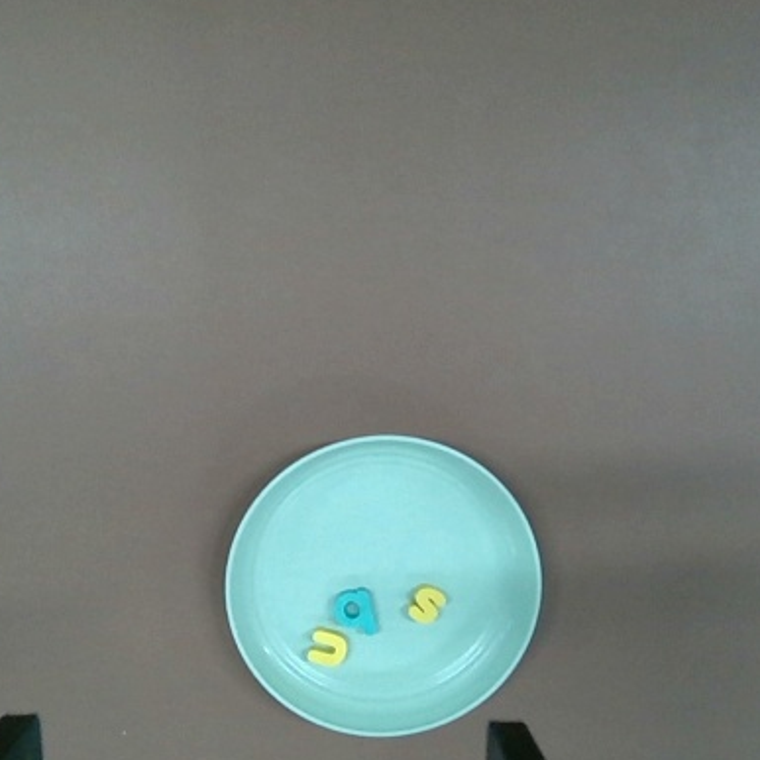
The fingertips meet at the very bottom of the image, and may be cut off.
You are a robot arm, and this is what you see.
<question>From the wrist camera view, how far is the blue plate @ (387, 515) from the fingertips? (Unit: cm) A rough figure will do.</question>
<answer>33 cm.</answer>
